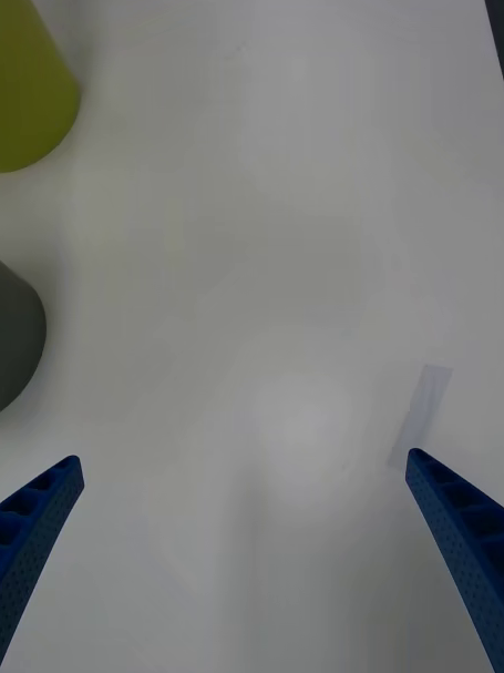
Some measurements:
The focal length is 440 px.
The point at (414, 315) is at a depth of 13.8 inches.
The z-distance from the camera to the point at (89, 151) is 18.7 inches.
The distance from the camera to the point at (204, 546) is 12.7 inches.
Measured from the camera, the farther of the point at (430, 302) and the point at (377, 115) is the point at (377, 115).
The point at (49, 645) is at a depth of 12.6 inches.
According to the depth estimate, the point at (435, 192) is 15.1 inches from the camera.
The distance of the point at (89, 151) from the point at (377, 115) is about 11.9 inches.
